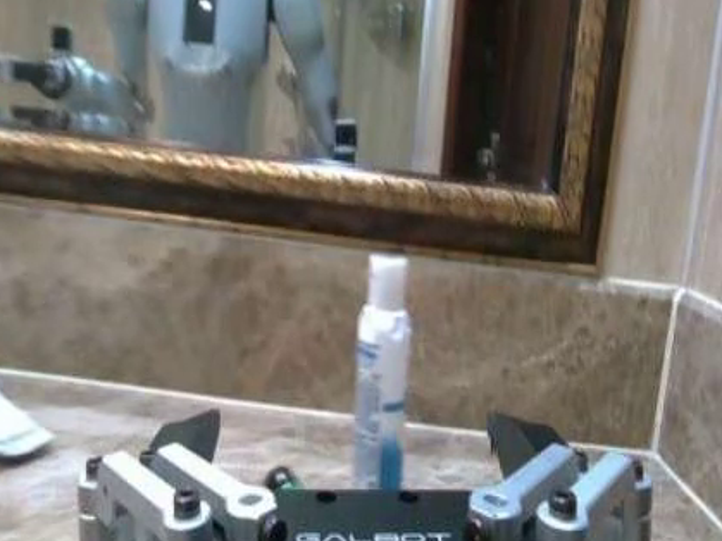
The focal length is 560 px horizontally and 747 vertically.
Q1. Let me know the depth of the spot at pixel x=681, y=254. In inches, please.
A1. 22 in

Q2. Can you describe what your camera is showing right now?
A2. My gripper is in front of a white and blue container standing on a stone-look counter, below a mirror with an ornate gold and brown frame.

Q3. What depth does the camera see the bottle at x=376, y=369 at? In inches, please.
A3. 16 in

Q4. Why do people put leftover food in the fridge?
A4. They do it because the cold slows the growth of bacteria and keeps the food fresh for longer.

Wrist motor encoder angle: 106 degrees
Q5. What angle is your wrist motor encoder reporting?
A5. The wrist motor encoder reports 106 degrees.

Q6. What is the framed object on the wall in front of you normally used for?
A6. It is a mirror, normally used for looking at your own reflection.

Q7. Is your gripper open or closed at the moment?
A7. It is open.

